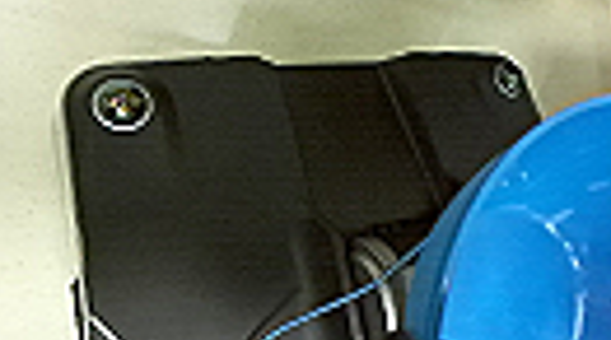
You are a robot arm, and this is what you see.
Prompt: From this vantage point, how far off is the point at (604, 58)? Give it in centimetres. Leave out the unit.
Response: 121.9

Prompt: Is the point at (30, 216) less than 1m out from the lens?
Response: Yes.

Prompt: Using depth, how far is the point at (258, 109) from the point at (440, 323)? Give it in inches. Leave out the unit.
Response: 15.4

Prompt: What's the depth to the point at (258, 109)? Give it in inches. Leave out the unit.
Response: 19.1

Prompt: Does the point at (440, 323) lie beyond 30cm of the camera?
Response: No.

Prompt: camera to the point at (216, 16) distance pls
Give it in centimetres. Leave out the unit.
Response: 82.2

